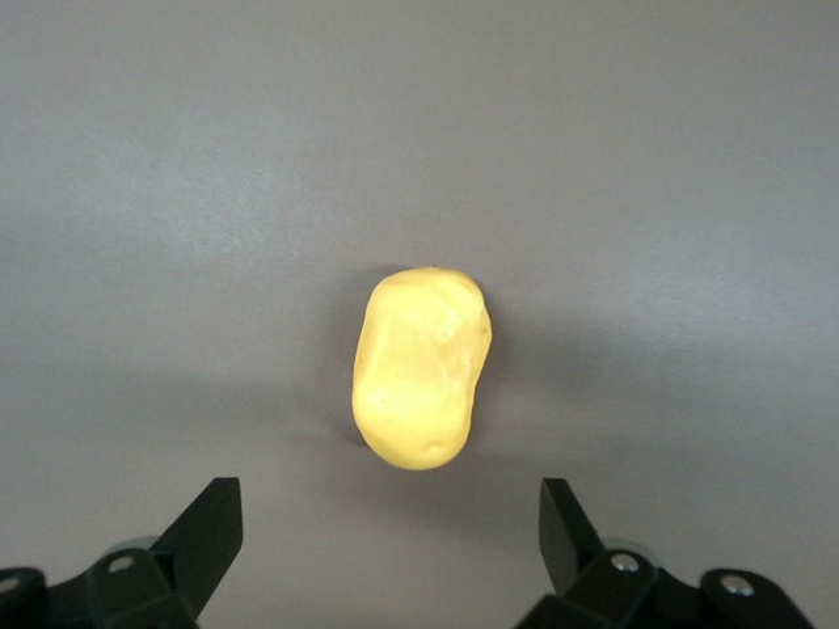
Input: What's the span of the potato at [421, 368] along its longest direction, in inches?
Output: roughly 3.3 inches
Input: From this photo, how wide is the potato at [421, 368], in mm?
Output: roughly 52 millimeters
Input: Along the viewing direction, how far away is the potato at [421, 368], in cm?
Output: roughly 20.0 centimeters
